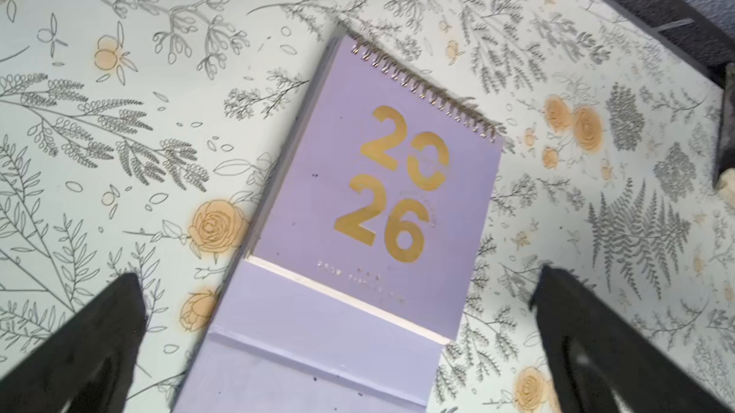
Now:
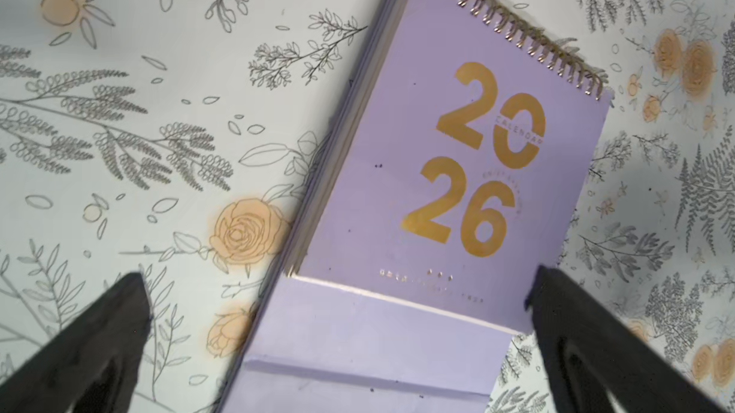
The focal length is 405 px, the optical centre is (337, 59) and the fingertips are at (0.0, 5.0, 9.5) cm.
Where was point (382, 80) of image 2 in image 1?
[315, 114]
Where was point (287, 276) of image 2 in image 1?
[245, 259]
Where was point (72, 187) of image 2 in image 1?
[97, 178]
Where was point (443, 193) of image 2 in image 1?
[368, 203]
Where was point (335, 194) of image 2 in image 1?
[281, 195]
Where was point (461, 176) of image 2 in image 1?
[382, 192]
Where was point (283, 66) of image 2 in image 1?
[248, 104]
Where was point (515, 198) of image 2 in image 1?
[429, 215]
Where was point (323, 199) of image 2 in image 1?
[272, 200]
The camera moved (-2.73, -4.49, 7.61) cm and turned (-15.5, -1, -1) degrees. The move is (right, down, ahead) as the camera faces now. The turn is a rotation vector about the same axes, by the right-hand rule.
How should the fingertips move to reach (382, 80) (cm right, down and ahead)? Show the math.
In image 1: (315, 114)
Lens distortion: small
With the camera's turn undone = (315, 114) rotated by (15.5, 1, 1) degrees = (322, 3)
Shift in y = 3 - 80 = -77 px
Pixels from centre = 3 - 59 = -56 px
Depth = (focal length * move down - pixels from centre * move ahead) / shift = (405 * (-4.49) - (-56) * 7.61) / (-77) = (-1818.45 - (-426.16)) / (-77) = -1392.29 / (-77) = 18.1 cm
Right of the camera = (x - centre x) * depth / focal length = (382 - 337) * 18.1 / 405 = 2.0 cm
Down from the camera = (y - centre y) * depth / focal length = (80 - 59) * 18.1 / 405 = 0.9 cm
Offset = (right, down, depth) - fingertips = (2.0, 0.9, 18.1) - (0.0, 5.0, 9.5) = (2.0, -4.1, 8.6) cm
Between the fingers? no
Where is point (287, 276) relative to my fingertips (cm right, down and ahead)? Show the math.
In image 1: (245, 259)
Lens distortion: small
With the camera's turn undone = (245, 259) rotated by (15.5, 1, 1) degrees = (258, 134)
Shift in y = 134 - 276 = -142 px
Pixels from centre = 134 - 59 = 75 px
Depth = (focal length * move down - pixels from centre * move ahead) / shift = (405 * (-4.49) - 75 * 7.61) / (-142) = (-1818.45 - 570.75) / (-142) = -2389.2 / (-142) = 16.8 cm
Right of the camera ~ -2.1 cm
Down from the camera ~ 8.5 cm
Offset = (right, down, depth) - fingertips = (-2.1, 8.5, 16.8) - (0.0, 5.0, 9.5) = (-2.1, 3.5, 7.3) cm
Between the fingers? no
